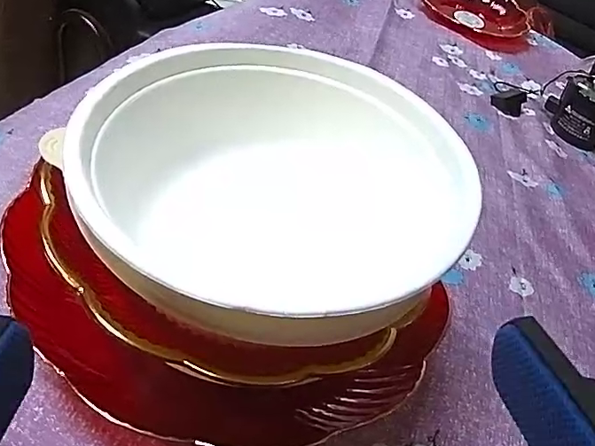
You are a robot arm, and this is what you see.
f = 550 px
Looking at the image, the white bowl at <277, 196> is positioned relative to the red plate at <134, 388> in this vertical direction: up.
Left/right direction to push the white bowl at <277, 196> to the red plate at <134, 388>: left.
Compared with the white bowl at <277, 196>, the red plate at <134, 388> is, in distance from the camera, closer.
